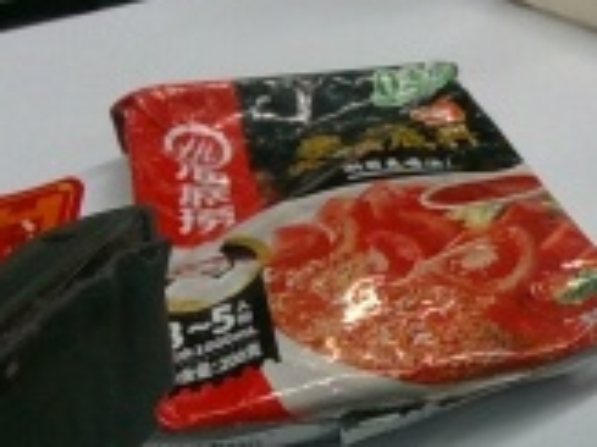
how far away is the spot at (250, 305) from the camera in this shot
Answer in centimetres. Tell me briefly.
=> Seen from the camera, the spot at (250, 305) lies at a depth of 21.9 centimetres.
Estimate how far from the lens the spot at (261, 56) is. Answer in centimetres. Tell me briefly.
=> The spot at (261, 56) is at a depth of 45.7 centimetres.
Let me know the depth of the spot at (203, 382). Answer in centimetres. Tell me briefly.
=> The distance between the lens and the spot at (203, 382) is 20.2 centimetres.
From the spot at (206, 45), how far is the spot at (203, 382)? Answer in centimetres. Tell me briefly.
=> As the crow flies, the spot at (206, 45) to the spot at (203, 382) is 30.8 centimetres.
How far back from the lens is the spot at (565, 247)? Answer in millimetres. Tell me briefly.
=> Looking through the camera, the spot at (565, 247) is about 238 millimetres away.
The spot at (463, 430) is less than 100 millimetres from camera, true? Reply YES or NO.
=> NO
